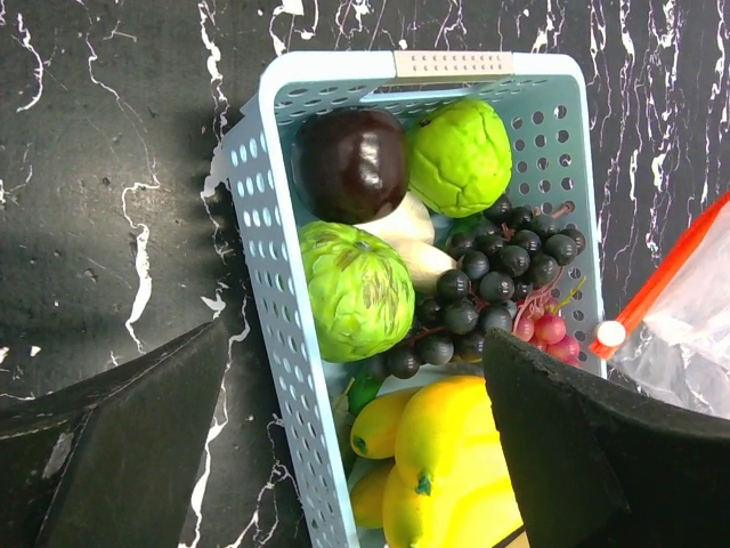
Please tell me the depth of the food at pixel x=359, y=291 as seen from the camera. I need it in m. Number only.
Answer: 0.195
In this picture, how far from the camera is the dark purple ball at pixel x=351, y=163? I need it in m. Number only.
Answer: 0.218
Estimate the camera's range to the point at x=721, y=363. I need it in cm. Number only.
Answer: 26.4
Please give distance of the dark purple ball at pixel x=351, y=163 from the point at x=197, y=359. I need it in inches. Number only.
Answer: 5.1
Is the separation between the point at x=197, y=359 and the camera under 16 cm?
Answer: Yes
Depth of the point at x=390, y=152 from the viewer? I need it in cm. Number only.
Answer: 22.5
